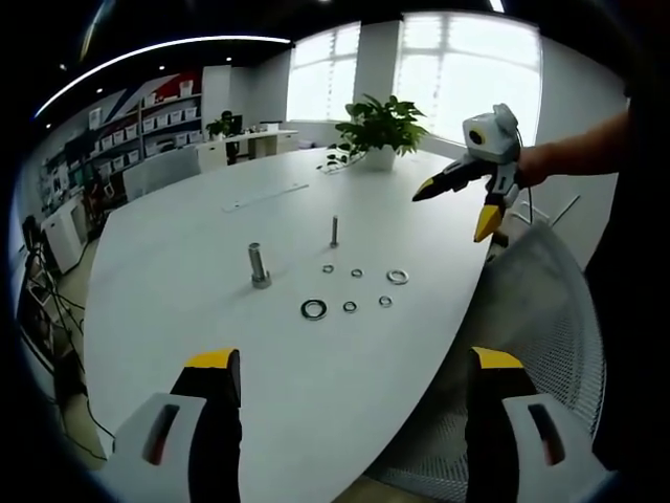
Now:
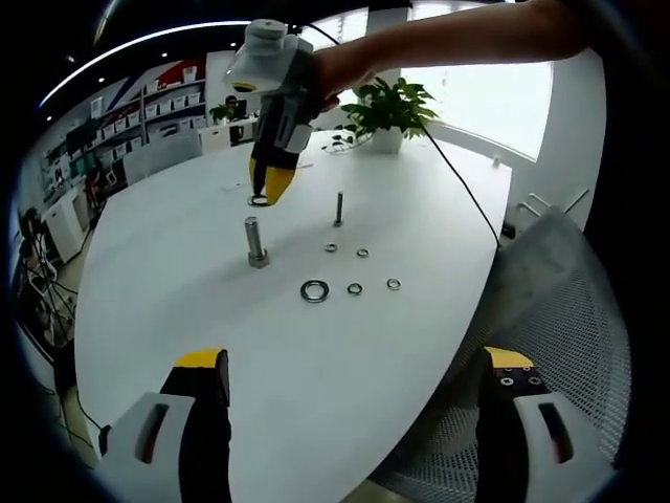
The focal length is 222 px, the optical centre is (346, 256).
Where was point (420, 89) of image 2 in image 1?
[411, 107]
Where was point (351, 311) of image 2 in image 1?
[347, 328]
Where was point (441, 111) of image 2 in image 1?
[432, 125]
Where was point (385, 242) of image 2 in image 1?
[378, 262]
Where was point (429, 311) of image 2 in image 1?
[419, 326]
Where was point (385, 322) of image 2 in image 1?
[378, 336]
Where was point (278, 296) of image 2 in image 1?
[281, 314]
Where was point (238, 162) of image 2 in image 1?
[236, 182]
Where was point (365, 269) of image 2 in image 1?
[360, 288]
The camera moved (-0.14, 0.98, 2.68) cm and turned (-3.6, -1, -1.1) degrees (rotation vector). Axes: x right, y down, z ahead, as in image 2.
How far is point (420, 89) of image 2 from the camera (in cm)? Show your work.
In image 1: (411, 107)
Lens distortion: too large to triangulate
Depth ≈ 67.4 cm
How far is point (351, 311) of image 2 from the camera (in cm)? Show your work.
In image 1: (347, 328)
Lens distortion: small
With the camera's turn undone = (347, 328) rotated by (3.6, 1, 1.1) degrees = (350, 313)
Shift in y = 313 - 311 = 2 px, too small to triangulate
Depth ≈ 24.2 cm
